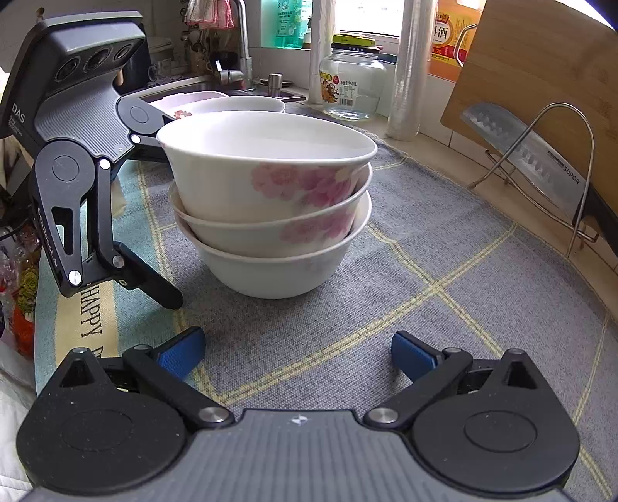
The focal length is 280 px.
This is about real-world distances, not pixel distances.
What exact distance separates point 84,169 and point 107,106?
5.9 centimetres

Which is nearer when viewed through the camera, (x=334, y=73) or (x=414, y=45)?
(x=414, y=45)

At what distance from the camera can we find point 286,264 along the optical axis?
12.7 cm

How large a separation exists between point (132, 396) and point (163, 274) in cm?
14.1

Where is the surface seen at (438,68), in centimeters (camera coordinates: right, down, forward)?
(22.2, -31.2, 33.6)

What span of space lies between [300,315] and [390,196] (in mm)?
160

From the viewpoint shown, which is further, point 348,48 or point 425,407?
point 348,48

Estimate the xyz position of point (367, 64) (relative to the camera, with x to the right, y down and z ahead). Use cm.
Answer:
(11.1, -32.2, 37.0)

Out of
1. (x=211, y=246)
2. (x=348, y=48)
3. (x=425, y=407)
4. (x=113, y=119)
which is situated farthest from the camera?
(x=348, y=48)

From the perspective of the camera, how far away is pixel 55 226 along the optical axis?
102 mm

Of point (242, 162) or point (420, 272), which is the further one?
point (420, 272)

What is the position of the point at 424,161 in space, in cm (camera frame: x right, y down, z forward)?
(16.4, -13.5, 33.2)

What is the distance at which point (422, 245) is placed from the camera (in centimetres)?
21.2

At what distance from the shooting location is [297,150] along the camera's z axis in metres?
0.177

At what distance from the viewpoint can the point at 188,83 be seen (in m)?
0.841

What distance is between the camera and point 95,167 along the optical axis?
133mm

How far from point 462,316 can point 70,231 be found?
23.4 centimetres

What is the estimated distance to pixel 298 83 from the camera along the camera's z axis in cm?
64.1

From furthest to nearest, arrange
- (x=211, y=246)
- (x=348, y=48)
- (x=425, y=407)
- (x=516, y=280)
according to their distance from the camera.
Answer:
(x=348, y=48)
(x=516, y=280)
(x=211, y=246)
(x=425, y=407)

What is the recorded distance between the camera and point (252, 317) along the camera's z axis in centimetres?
16.3

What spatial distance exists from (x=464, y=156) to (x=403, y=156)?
140mm

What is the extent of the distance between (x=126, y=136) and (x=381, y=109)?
1.508ft

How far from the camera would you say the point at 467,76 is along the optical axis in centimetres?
25.1
